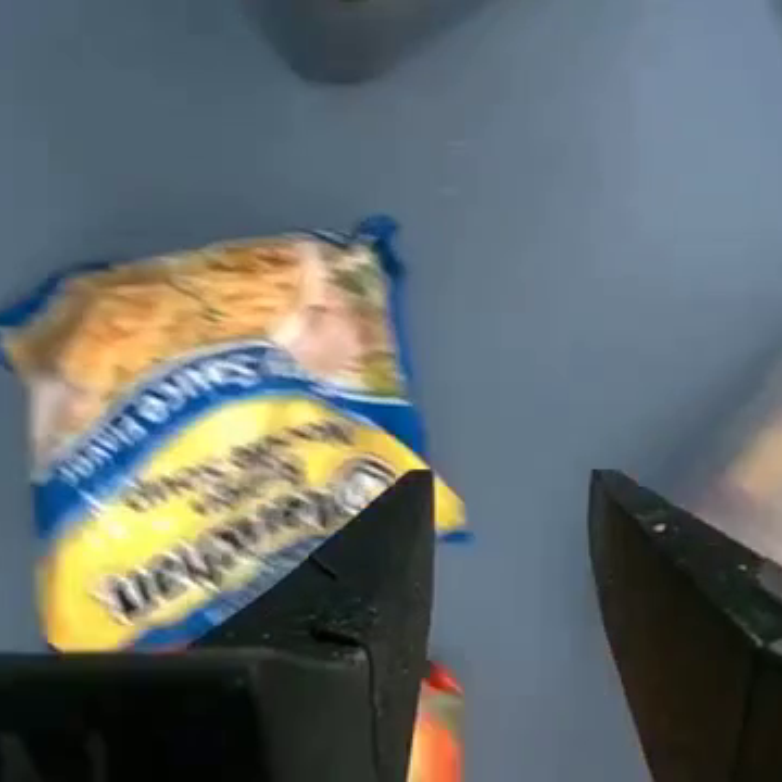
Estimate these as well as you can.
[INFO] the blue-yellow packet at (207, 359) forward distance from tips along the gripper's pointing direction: 3.7 in
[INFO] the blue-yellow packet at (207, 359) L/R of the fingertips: left
